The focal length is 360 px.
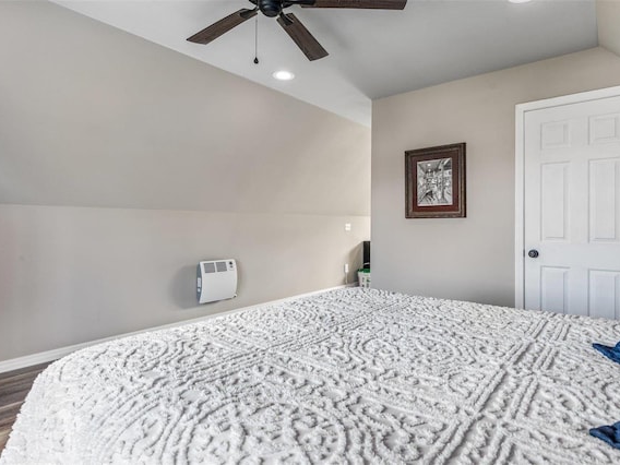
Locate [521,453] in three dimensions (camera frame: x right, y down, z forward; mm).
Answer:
(401, 419, 680)

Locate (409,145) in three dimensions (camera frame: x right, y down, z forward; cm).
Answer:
(99, -86, 358)

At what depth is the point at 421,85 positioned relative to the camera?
341 cm

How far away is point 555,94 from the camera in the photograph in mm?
2819

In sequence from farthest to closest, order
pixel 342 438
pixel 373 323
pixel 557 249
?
pixel 557 249 > pixel 373 323 > pixel 342 438

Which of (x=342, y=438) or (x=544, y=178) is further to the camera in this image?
(x=544, y=178)

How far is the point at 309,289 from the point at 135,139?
302cm

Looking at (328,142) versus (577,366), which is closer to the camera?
(577,366)

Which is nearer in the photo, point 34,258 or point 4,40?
point 4,40

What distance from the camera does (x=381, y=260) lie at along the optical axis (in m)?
3.80

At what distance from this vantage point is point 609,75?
2600mm

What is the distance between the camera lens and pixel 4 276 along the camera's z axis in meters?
2.77

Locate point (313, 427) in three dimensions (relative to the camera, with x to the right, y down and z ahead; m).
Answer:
(0.01, 0.42, 0.78)

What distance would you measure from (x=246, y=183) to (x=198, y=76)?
1.34 meters

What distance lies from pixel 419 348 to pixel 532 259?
2.19 metres

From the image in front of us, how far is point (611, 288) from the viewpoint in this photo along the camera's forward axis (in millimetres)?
2603

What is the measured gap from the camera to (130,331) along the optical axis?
11.3 feet

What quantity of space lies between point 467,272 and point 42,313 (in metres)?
3.58

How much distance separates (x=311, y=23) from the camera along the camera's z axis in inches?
92.8

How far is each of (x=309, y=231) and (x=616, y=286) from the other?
342cm

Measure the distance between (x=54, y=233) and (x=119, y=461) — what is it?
287 centimetres

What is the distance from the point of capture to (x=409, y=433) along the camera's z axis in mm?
754

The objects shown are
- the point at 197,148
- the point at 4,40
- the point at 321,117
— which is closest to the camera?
the point at 4,40
